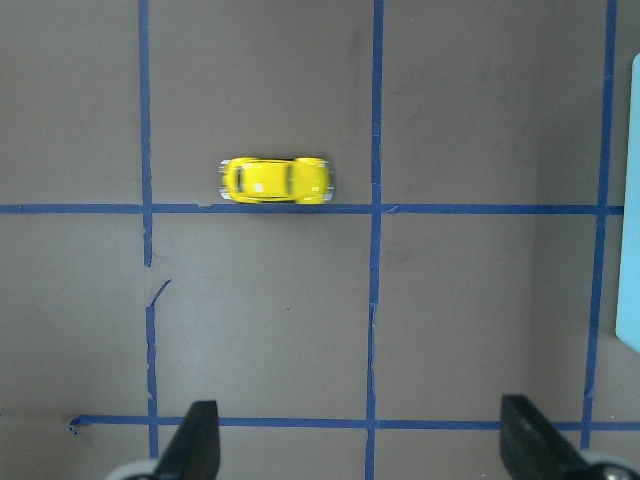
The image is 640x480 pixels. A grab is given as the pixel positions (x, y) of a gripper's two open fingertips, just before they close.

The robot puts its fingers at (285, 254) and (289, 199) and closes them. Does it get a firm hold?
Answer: No

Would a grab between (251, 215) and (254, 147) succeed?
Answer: Yes

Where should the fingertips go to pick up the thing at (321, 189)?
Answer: [[276, 151], [276, 210]]

